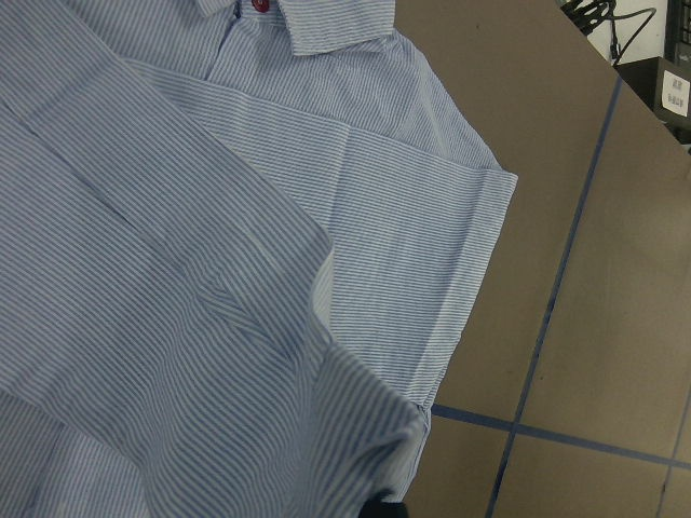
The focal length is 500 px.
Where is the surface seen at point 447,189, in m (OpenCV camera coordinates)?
(0.086, -0.061, 0.424)

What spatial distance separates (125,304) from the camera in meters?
0.288

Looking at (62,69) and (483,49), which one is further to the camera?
(483,49)

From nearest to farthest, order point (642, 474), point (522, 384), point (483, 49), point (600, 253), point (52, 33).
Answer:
point (52, 33), point (483, 49), point (522, 384), point (600, 253), point (642, 474)

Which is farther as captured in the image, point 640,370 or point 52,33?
point 640,370

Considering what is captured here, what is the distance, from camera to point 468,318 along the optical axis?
0.460 meters

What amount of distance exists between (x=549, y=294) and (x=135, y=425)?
0.413 m

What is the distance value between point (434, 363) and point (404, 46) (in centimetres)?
25.4

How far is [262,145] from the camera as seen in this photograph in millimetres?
328

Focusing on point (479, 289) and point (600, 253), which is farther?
point (600, 253)

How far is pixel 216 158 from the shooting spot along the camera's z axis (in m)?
0.298

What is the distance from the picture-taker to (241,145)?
1.045 feet

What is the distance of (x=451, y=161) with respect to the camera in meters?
0.424

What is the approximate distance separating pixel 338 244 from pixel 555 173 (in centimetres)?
27.3

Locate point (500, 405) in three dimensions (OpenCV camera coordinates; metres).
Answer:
(0.153, 0.142, 0.498)

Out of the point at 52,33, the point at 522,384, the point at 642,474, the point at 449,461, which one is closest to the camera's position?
the point at 52,33

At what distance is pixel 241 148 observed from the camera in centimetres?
31.9

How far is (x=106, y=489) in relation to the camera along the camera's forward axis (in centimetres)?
29.1

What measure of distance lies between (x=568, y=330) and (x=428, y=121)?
0.301 metres

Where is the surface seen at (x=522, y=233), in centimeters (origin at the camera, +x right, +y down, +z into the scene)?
(17.1, -2.8, 48.9)

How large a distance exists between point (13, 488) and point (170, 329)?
4.47 inches

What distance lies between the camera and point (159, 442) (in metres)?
0.265

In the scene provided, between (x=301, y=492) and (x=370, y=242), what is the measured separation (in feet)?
0.766
